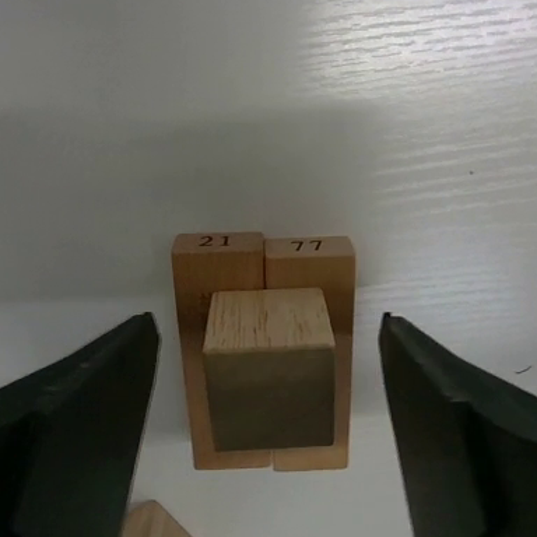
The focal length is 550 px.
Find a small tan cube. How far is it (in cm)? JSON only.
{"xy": [267, 339], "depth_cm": 12.5}
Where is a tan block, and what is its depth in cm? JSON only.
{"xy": [209, 262], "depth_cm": 14.6}
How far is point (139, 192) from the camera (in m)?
0.15
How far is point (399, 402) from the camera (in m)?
0.12
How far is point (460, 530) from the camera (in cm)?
8.1
